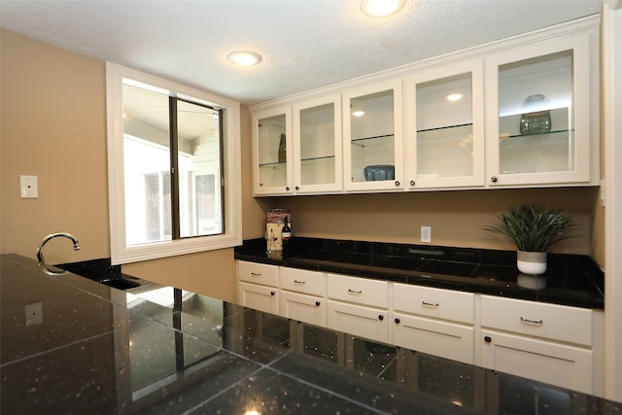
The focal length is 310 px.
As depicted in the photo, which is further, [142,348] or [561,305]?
[561,305]

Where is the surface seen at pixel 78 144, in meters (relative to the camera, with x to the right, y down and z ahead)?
(-1.32, -0.36, 1.74)

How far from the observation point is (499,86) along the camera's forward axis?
5.69ft

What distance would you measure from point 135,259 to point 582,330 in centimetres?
241

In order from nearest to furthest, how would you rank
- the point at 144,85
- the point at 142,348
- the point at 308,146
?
the point at 142,348
the point at 144,85
the point at 308,146

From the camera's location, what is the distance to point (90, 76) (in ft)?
5.88

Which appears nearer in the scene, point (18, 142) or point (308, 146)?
point (18, 142)

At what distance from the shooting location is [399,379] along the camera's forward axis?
23.5 inches

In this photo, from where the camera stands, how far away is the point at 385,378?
23.9 inches

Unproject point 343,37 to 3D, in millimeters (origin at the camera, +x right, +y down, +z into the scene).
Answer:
(171, -895, 1619)

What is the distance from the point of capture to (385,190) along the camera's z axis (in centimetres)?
209

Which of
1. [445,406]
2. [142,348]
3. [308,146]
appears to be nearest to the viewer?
[445,406]

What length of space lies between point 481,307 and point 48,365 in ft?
5.56

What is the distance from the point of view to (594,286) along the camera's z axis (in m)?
1.49

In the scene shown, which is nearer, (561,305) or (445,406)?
(445,406)

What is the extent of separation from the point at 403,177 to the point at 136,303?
1.66 m

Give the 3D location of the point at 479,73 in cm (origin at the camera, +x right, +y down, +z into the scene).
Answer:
(96, -76, 175)

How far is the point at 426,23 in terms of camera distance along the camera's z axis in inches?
59.5

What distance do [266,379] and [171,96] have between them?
2.33 m

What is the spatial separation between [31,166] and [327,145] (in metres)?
1.81

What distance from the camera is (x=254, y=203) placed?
112 inches

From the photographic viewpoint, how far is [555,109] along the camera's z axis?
5.41 ft

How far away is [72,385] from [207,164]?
233 cm
